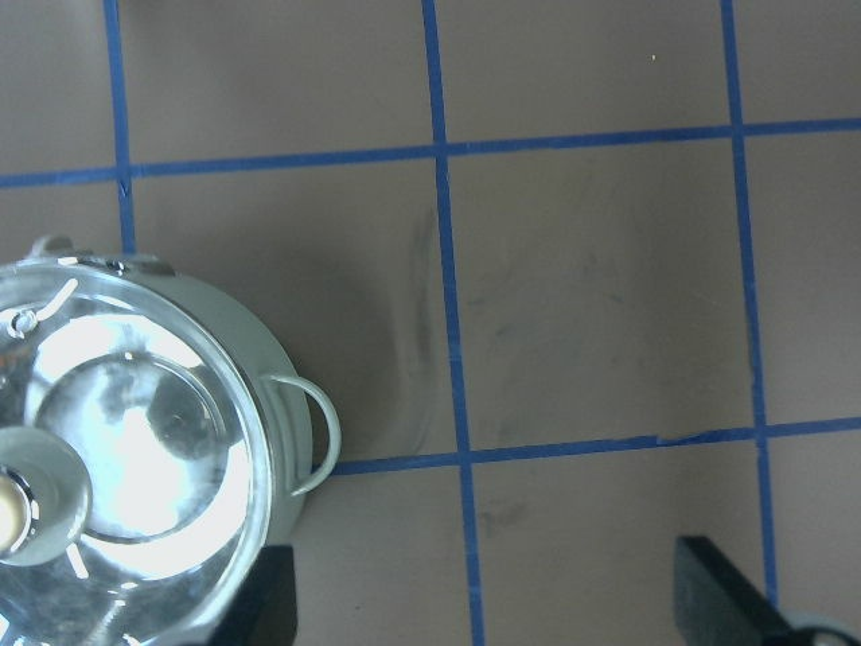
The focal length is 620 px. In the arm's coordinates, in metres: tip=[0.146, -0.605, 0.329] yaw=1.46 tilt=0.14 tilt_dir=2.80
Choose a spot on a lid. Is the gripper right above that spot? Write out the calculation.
Lid: pixel (112, 373)
Where the gripper would land: (438, 415)
Offset right in the image: about -0.224 m
Offset up in the image: about 0.039 m
Image right, in the arm's axes = (cos(yaw), sin(yaw)) = (cos(1.46), sin(1.46)) = (0.111, 0.994)
Image up, in the arm's axes = (-sin(yaw), cos(yaw)) = (-0.994, 0.111)
Move = offset right * image right + offset up * image up = -0.224 * (0.111, 0.994) + 0.039 * (-0.994, 0.111) = (-0.064, -0.218) m
New position = tip + move = (0.146, -0.605) + (-0.064, -0.218) = (0.082, -0.823) m
Distance to move = sqrt((-0.064)^2 + (-0.218)^2) = 0.227 m
Lined up (within 0.02 m)? 0.227 >= 0.02, so no
